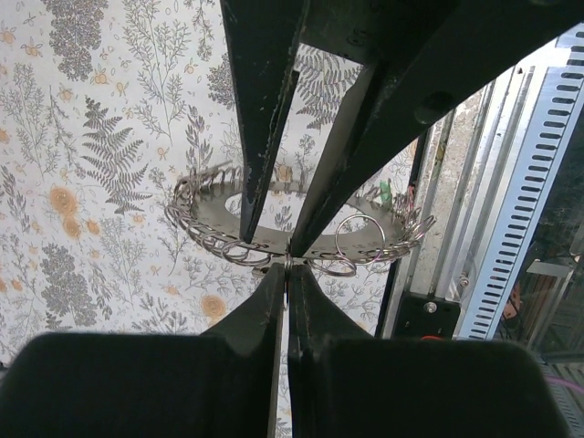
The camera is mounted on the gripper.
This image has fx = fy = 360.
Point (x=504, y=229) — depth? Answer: 38.7 cm.
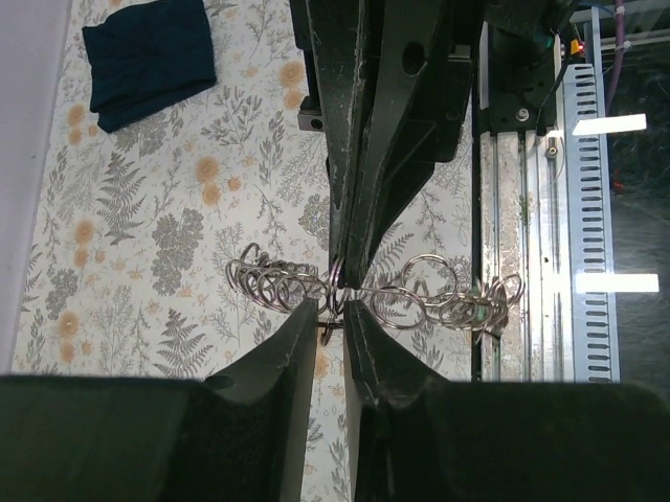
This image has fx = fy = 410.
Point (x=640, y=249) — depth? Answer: 40.9 cm.
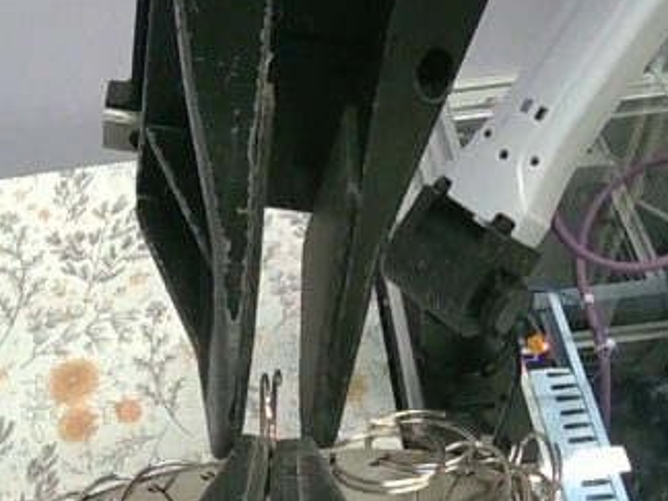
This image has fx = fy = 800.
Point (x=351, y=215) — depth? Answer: 15.6 cm.
